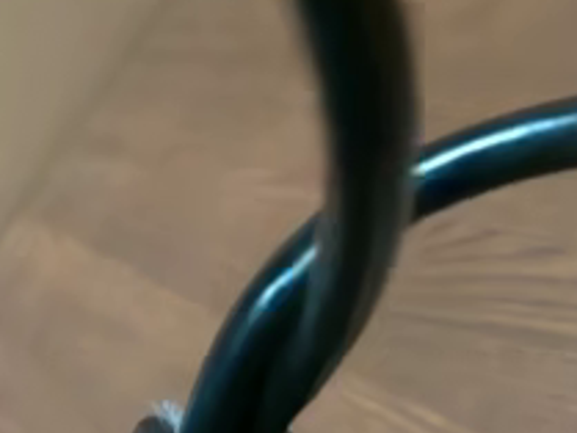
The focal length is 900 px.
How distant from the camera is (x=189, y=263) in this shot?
29.62 inches

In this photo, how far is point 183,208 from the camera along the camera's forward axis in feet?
2.630

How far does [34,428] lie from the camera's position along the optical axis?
755mm

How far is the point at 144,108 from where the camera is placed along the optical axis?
95.7 centimetres

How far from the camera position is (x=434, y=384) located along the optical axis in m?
0.535

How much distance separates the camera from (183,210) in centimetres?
79.9

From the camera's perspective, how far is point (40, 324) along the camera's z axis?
33.20 inches

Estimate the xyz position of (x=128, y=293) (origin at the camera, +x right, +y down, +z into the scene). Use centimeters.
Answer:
(-14.0, 6.6, 78.1)

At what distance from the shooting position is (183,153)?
85.5cm

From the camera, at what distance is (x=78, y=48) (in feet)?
3.384

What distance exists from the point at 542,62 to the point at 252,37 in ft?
1.161

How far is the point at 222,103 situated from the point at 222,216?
0.505 ft

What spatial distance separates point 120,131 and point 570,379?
1.998ft

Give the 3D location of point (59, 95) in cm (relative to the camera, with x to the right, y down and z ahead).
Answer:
(-26.8, -14.2, 102.8)

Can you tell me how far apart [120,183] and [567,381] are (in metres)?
0.535

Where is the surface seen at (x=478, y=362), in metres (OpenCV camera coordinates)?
(0.107, 0.082, 0.525)

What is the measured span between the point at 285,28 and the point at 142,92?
0.201 m

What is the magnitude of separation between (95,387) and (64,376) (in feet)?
0.161
